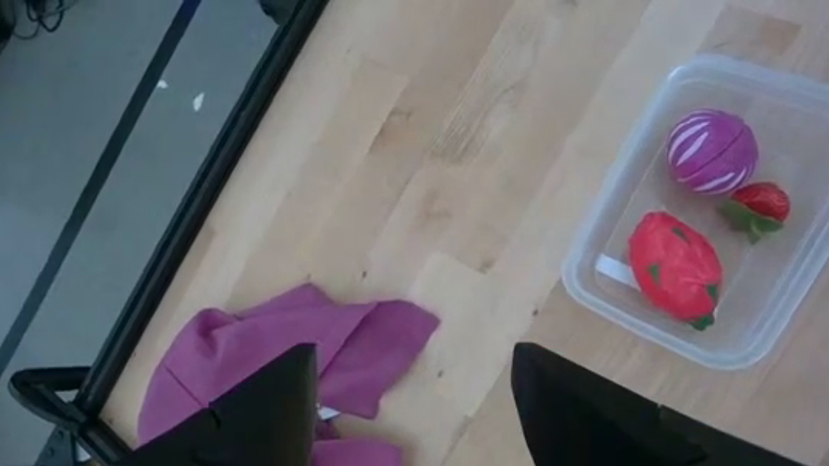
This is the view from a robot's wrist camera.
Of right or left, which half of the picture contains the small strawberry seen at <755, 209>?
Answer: Right
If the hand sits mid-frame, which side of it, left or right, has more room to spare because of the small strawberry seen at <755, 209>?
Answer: Left
